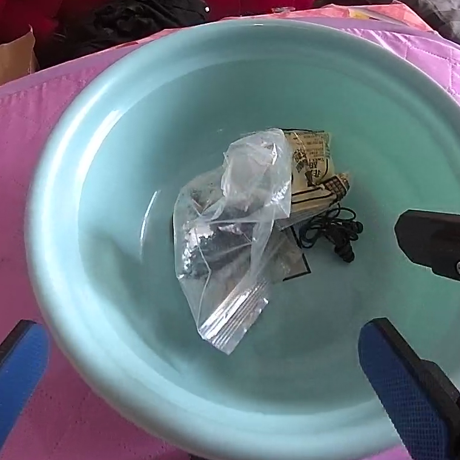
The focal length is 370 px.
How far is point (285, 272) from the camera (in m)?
0.25
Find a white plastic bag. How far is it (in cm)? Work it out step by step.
Position in the image: (229, 260)
Edges: (230, 145), (239, 342)
Span in pixels = √((239 − 230)² + (342 − 145)²) = 197 px
True span ≈ 10.3 cm
Distance = focal length × true span / span in pixels = 370 × 10.3 / 197 = 19.3 cm
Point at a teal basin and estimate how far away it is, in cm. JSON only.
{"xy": [232, 410], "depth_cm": 14.3}
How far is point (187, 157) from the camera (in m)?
0.28
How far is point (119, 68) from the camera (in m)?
0.22
